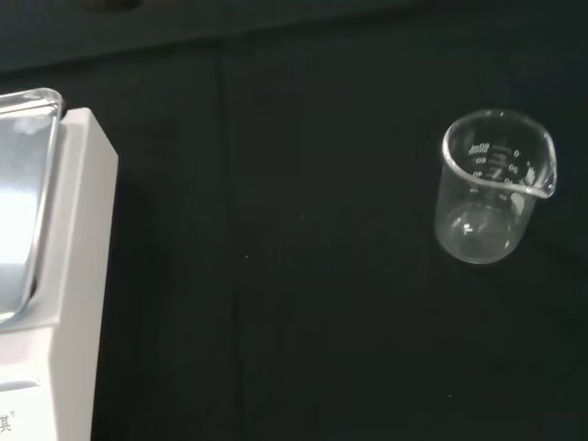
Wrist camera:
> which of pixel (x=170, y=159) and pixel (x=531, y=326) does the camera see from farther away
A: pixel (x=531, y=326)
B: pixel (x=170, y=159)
B: pixel (x=170, y=159)
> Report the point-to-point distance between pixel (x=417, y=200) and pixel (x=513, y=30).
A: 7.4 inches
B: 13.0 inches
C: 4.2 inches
A: 7.4 inches
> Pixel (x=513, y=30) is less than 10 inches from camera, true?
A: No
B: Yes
A: No
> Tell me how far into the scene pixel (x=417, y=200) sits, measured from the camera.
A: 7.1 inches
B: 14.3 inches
B: 14.3 inches
